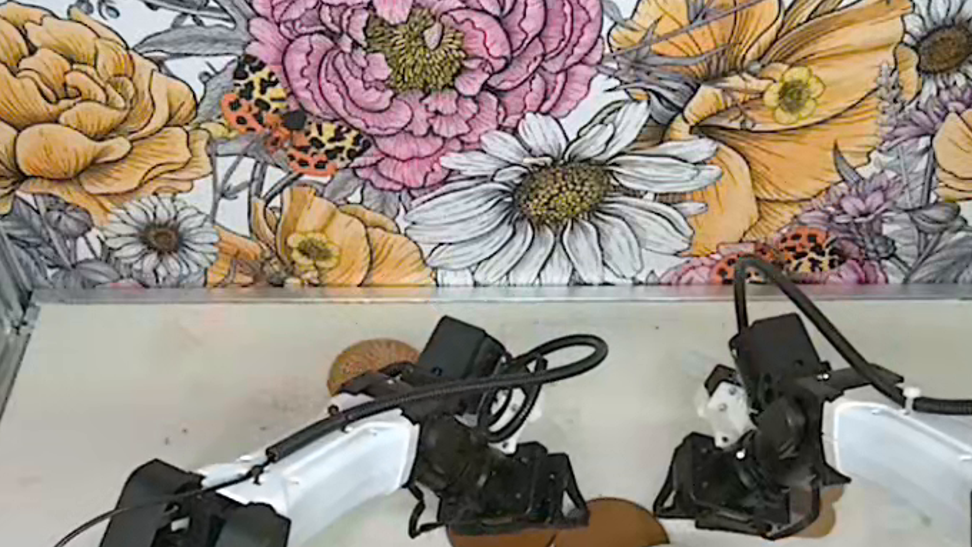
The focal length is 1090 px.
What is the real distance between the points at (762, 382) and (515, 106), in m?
0.413
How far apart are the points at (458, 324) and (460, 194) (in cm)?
37.9
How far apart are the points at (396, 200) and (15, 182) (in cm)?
41.2
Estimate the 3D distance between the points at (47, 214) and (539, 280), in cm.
56.0
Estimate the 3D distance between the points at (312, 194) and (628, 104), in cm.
35.5
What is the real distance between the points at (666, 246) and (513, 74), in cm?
28.8
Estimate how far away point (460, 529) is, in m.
0.950
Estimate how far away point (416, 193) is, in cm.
118.1
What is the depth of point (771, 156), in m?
1.152
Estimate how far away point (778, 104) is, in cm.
110.2
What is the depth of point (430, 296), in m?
1.302
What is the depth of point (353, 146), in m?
1.137
